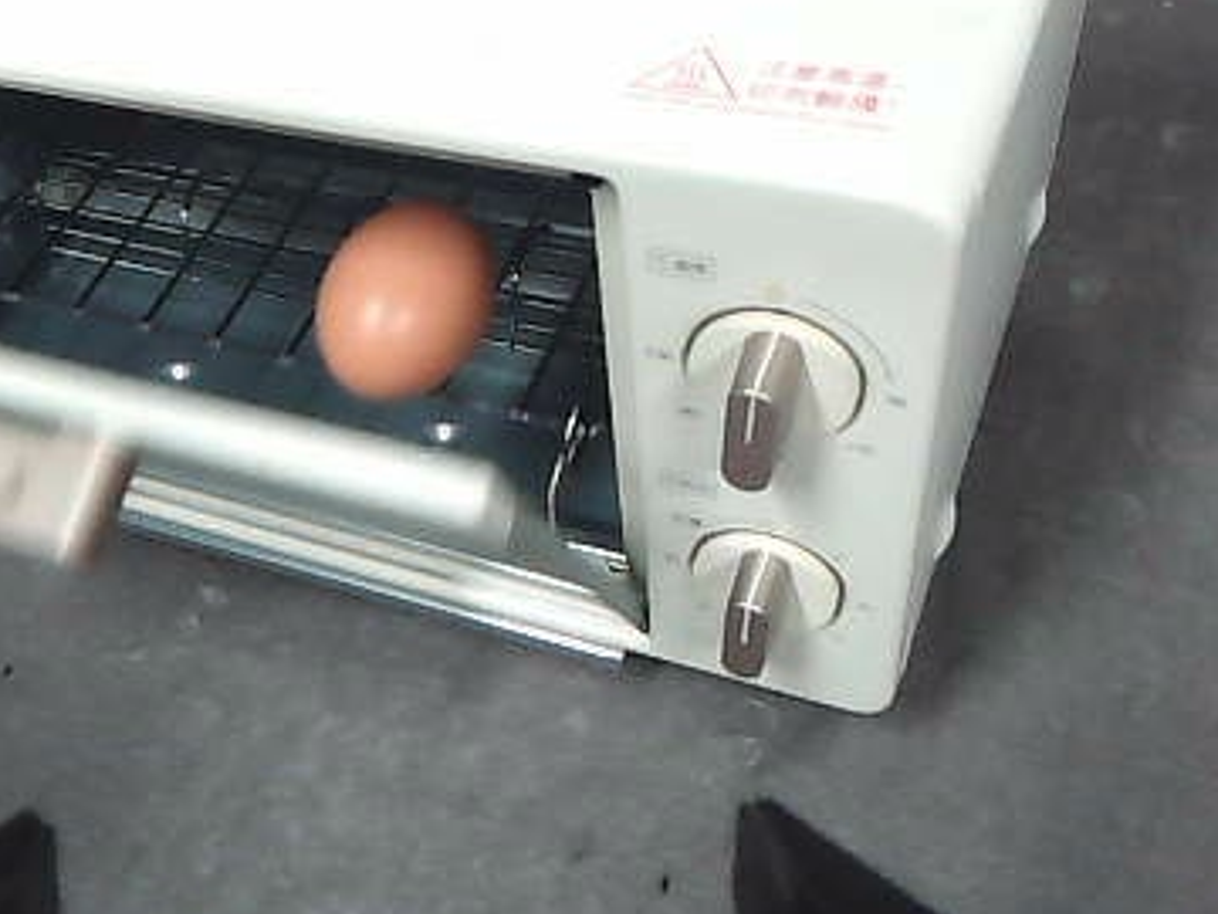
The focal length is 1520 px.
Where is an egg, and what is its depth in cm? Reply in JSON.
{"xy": [407, 289], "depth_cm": 39.3}
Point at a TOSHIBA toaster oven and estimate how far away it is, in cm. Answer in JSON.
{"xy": [21, 38], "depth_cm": 33.8}
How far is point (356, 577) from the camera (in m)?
0.46
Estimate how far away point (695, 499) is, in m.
0.35
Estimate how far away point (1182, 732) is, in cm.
40.9
